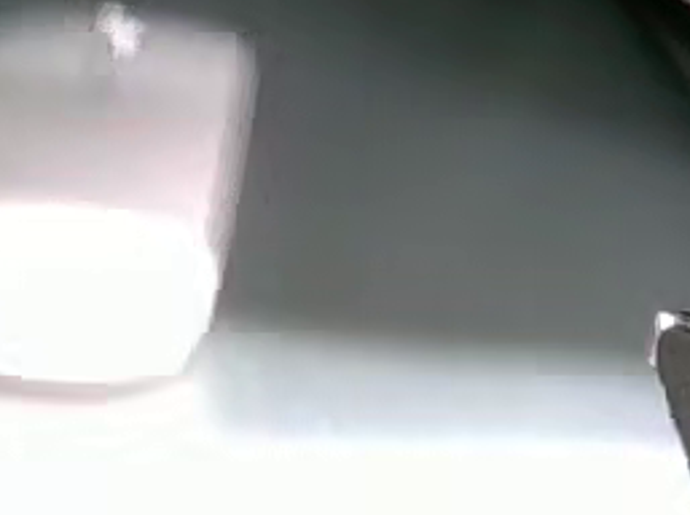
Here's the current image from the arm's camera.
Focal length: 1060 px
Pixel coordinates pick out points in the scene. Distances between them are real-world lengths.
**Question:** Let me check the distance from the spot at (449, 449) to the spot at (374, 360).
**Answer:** The 3D distance between the spot at (449, 449) and the spot at (374, 360) comes to 0.7 in.

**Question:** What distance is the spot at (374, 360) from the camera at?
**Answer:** Measured from the camera, the spot at (374, 360) is 7.1 in away.

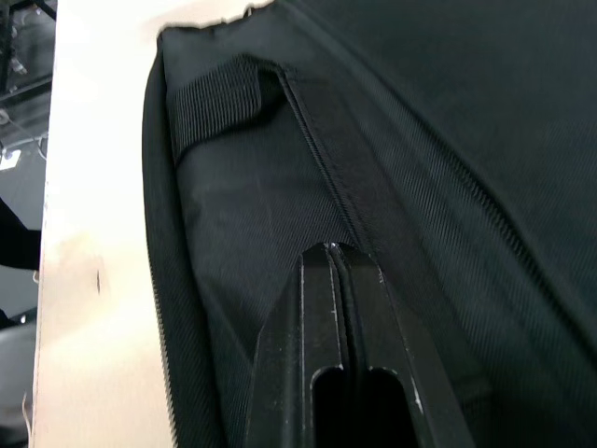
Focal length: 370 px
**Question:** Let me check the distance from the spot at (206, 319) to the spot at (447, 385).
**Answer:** The 3D distance between the spot at (206, 319) and the spot at (447, 385) comes to 2.9 in.

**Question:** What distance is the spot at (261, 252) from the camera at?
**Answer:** Measured from the camera, the spot at (261, 252) is 4.3 in away.

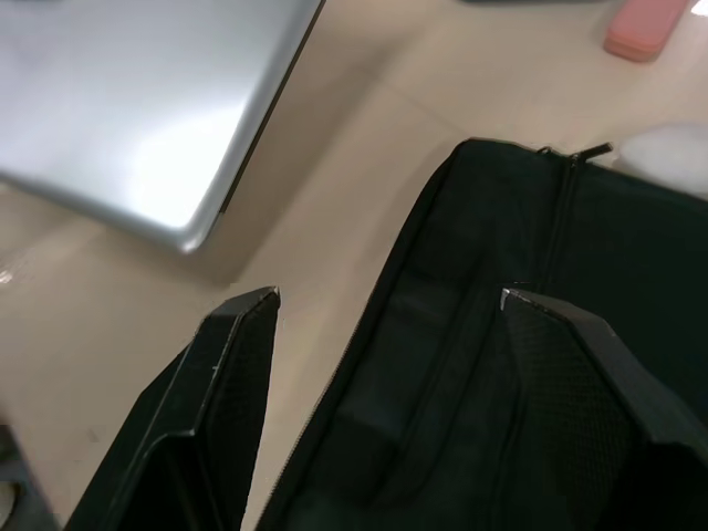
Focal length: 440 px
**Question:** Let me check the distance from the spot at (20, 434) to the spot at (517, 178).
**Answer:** The 3D distance between the spot at (20, 434) and the spot at (517, 178) comes to 13.8 in.

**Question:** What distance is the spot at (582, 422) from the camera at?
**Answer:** Measured from the camera, the spot at (582, 422) is 2.7 in away.

